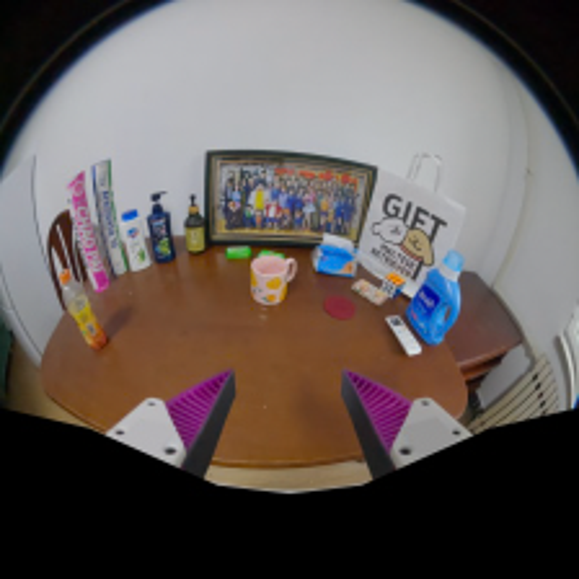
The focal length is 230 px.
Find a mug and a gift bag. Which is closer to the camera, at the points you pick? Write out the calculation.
Mug: pixel (272, 277), depth ≈ 53.6 cm
Gift bag: pixel (404, 239), depth ≈ 62.5 cm
Depths: 53.6 < 62.5
Answer: mug
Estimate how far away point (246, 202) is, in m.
0.75
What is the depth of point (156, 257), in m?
0.66
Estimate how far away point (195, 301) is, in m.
0.57
